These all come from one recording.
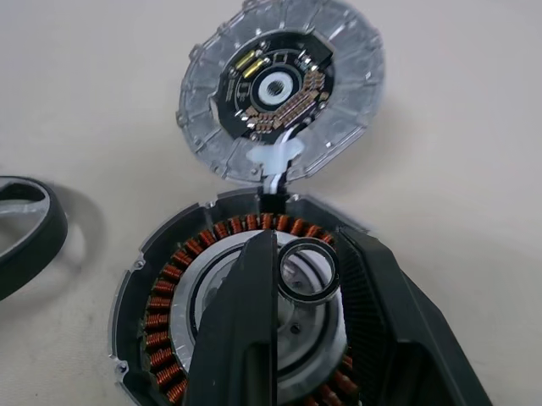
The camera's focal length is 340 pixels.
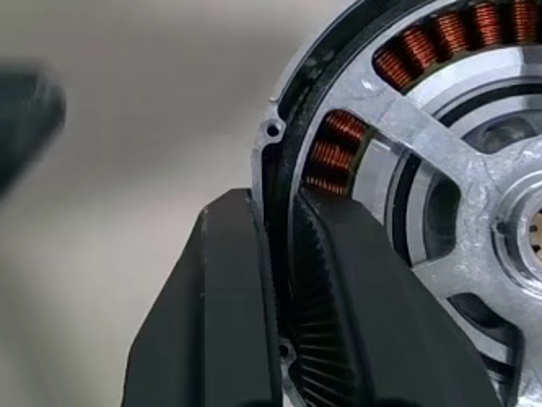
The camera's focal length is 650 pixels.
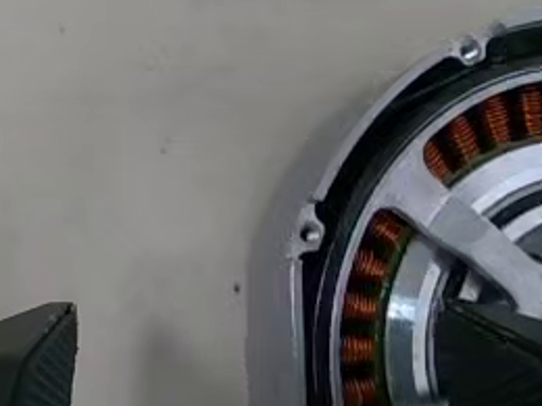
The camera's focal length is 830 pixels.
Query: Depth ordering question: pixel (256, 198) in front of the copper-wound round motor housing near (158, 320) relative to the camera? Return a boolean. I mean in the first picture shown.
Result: False
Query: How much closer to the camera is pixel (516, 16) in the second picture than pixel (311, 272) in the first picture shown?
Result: 0.8 in.
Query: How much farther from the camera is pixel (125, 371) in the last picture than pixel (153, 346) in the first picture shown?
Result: 1.0 in.
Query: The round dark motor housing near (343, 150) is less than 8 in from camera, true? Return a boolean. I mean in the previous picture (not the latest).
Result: True
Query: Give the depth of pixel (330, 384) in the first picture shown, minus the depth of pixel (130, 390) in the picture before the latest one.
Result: 1.4 in.
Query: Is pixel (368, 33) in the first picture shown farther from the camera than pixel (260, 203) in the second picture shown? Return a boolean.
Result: True
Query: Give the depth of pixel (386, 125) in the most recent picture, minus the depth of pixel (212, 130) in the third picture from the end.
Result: -0.9 in.
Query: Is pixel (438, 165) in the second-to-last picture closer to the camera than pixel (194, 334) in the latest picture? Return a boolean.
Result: True
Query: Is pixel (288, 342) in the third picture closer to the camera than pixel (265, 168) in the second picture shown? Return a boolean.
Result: False
